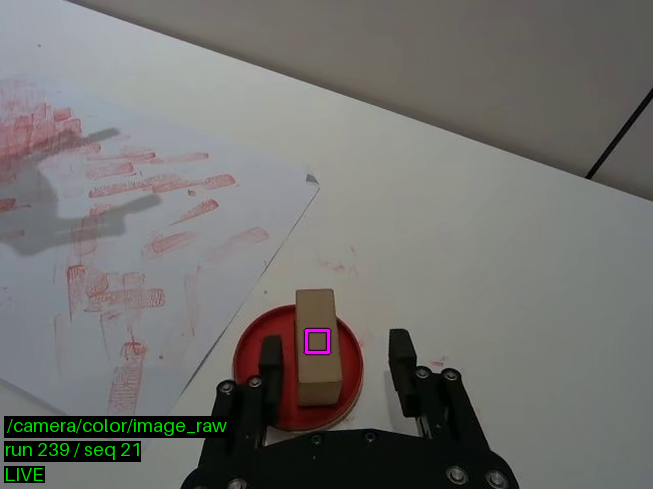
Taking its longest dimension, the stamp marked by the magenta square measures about 0.053 metres.
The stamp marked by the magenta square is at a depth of 0.177 metres.
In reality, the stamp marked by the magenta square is 0.018 metres wide.
